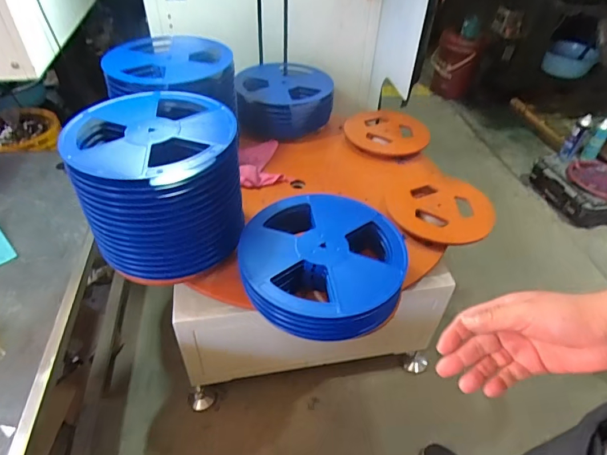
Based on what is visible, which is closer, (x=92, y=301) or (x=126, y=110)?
(x=126, y=110)

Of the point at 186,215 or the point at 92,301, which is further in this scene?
the point at 92,301

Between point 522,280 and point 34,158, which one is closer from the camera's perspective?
point 34,158

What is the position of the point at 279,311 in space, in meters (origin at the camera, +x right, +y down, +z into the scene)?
(-0.041, 0.143, 0.705)

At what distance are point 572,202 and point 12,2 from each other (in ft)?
7.162

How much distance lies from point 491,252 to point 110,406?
157.6 cm

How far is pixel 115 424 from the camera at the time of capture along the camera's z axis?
1216 millimetres

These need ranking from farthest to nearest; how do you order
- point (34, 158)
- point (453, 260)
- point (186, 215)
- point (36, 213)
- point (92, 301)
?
point (453, 260)
point (92, 301)
point (34, 158)
point (36, 213)
point (186, 215)

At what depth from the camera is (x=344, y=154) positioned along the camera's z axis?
51.04 inches

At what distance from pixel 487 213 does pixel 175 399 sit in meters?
1.001

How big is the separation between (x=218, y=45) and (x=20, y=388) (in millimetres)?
931

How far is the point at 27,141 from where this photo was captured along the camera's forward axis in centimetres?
149.8

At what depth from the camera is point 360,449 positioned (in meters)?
1.163

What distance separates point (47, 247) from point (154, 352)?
19.68 inches

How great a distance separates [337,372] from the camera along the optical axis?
1.285 meters

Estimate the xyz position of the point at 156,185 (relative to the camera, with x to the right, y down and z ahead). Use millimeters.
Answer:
(-252, -73, 709)

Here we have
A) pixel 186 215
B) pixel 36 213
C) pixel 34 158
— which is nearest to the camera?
pixel 186 215

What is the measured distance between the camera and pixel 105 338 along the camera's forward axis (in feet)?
4.102

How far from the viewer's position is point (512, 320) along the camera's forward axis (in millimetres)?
360

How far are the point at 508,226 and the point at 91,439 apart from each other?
70.51 inches

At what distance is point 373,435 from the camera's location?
1.195 metres

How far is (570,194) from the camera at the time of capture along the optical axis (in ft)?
6.674

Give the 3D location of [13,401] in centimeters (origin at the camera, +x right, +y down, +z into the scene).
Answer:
(-52.5, 31.5, 74.8)
